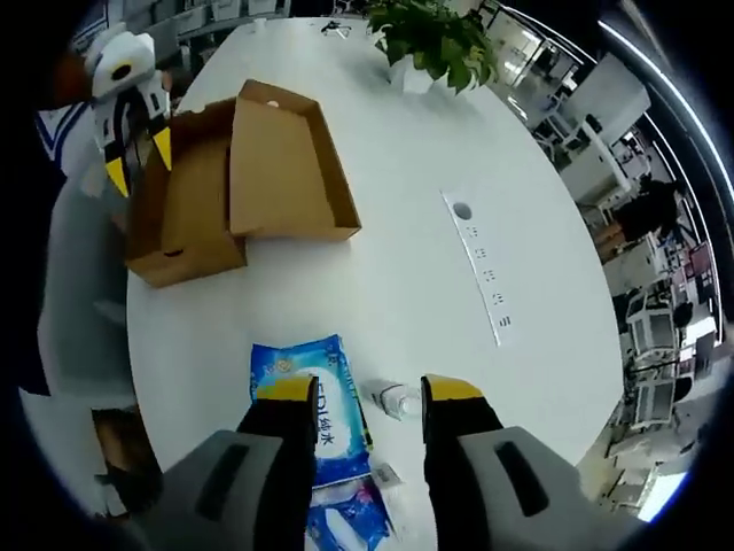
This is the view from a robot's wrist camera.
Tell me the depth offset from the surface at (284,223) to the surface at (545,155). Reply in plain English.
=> I'd say 37.6 centimeters.
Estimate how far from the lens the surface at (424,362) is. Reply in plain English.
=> Roughly 30.7 centimeters.
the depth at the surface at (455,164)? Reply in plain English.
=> Maybe 46.6 centimeters.
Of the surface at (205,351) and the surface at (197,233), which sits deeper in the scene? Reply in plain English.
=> The farther one is the surface at (197,233).
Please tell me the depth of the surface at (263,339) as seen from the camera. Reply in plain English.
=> I'd estimate 27.3 centimeters.
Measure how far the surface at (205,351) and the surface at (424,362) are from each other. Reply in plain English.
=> The distance is about 29.3 centimeters.
